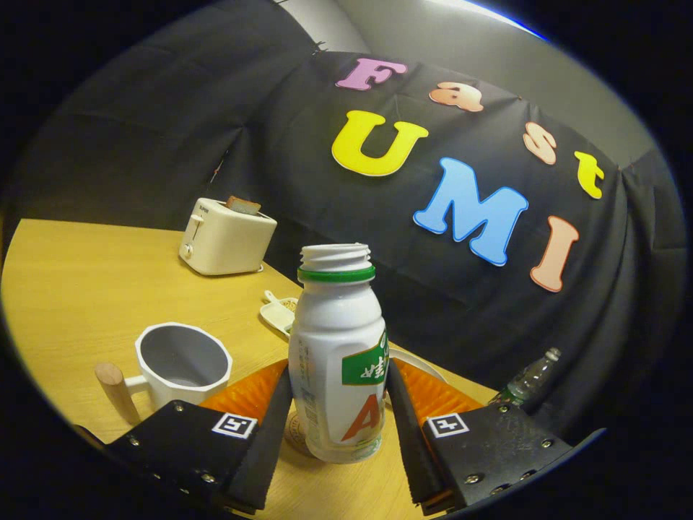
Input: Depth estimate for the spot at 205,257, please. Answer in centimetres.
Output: About 50.6 centimetres
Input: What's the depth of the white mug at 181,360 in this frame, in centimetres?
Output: About 17.8 centimetres
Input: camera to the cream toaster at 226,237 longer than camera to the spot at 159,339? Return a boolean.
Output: True
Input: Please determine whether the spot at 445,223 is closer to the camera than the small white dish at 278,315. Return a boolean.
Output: False
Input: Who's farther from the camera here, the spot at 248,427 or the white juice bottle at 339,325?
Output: The white juice bottle at 339,325
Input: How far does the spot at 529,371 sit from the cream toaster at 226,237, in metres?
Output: About 0.732 metres
